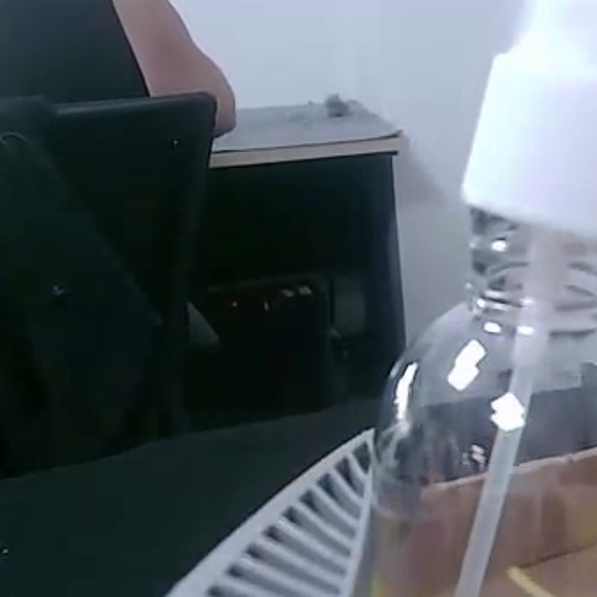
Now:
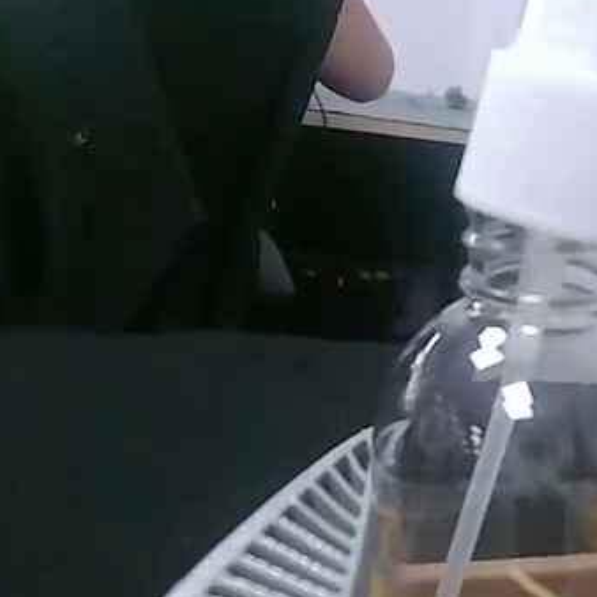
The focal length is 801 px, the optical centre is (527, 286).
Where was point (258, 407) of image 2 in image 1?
[213, 478]
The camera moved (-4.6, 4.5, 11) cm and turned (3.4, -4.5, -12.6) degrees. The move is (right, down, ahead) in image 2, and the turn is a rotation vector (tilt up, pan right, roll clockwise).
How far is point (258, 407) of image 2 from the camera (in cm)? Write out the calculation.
Same point in image 1: (213, 478)
Lens distortion: small
With the camera's turn undone = (213, 478) rotated by (-3.4, 4.5, 12.6) degrees = (241, 457)
Disparity in y = 457 − 407 = 50 px
Pixels from centre = 457 − 286 = 171 px
Depth = (focal length × move down − pixels from centre × move ahead) / disparity = (801 × 4.5 − 171 × 11) / 50 = (3604.5 − 1881) / 50 = 1723.5 / 50 = 34.5 cm
